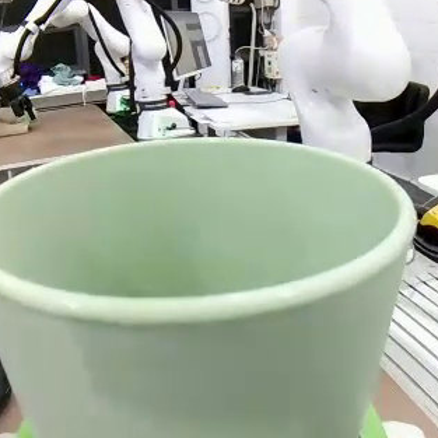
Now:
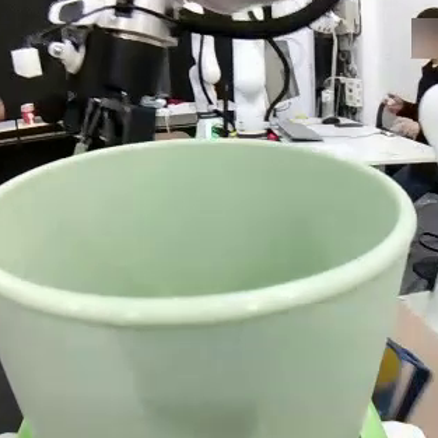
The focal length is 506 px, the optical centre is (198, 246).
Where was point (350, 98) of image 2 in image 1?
[269, 70]
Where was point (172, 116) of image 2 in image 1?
[89, 92]
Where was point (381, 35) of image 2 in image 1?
[300, 7]
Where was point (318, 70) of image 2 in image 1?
[233, 43]
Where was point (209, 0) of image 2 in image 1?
out of view
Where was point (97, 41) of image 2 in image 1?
out of view
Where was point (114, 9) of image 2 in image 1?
out of view
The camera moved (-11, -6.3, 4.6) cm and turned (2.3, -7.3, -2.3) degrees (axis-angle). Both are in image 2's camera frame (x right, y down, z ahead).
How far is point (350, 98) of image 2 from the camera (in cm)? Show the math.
Same point in image 1: (269, 70)
Lens distortion: too large to triangulate
Estimated depth ~ 455.0 cm
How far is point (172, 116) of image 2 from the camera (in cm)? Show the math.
Same point in image 1: (89, 92)
Lens distortion: too large to triangulate
Estimated depth ~ 343.4 cm
